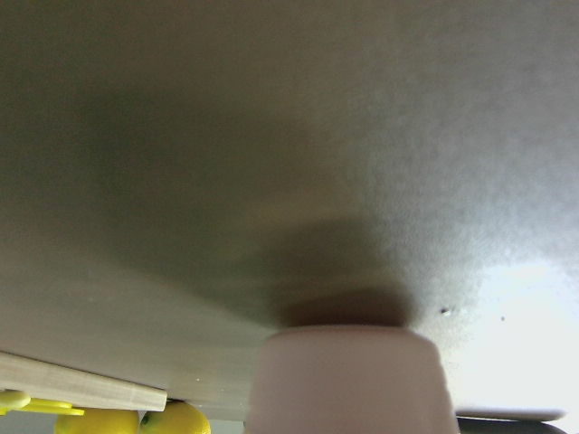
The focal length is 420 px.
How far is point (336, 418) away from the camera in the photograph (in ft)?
0.311

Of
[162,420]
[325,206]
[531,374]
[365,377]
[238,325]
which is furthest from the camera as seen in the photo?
[162,420]

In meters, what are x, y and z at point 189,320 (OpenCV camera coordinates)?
(-0.035, 0.037, 0.147)

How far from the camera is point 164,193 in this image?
0.072m

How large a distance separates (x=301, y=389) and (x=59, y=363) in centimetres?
22.8

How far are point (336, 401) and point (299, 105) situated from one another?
73 millimetres

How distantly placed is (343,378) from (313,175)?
0.059 m

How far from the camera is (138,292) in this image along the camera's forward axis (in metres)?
0.121

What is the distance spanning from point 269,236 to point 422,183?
0.108ft

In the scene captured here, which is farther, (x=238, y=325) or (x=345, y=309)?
(x=238, y=325)

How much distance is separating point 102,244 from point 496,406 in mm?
353

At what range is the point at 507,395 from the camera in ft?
0.897

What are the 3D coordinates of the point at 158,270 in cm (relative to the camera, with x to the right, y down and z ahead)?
(-3.3, 1.4, 10.5)

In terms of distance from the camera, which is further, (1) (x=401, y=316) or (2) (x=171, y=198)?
(1) (x=401, y=316)

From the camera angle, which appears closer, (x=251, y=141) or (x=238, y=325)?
(x=251, y=141)

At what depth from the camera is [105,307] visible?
13.9 cm

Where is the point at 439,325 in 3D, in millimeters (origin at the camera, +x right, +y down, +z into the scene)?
(48, 36, 135)

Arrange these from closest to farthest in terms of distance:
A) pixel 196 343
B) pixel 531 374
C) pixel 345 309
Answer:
pixel 345 309, pixel 196 343, pixel 531 374

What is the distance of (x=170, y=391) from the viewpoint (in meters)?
0.383

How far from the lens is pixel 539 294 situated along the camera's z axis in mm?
104

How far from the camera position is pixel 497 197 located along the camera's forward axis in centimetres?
6.6

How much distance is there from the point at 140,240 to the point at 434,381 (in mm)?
81

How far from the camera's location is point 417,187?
0.065 meters
